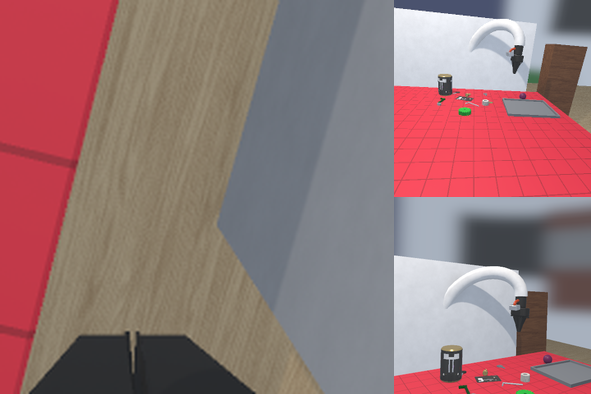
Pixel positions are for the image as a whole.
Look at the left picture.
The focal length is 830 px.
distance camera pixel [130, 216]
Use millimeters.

Roughly 1192 millimeters.

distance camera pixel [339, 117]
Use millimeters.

Roughly 798 millimeters.

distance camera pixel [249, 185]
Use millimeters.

Roughly 1076 millimeters.

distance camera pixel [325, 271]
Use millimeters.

Roughly 740 millimeters.

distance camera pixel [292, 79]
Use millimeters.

Roughly 993 millimeters.

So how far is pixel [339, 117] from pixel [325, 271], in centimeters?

15.3 centimeters

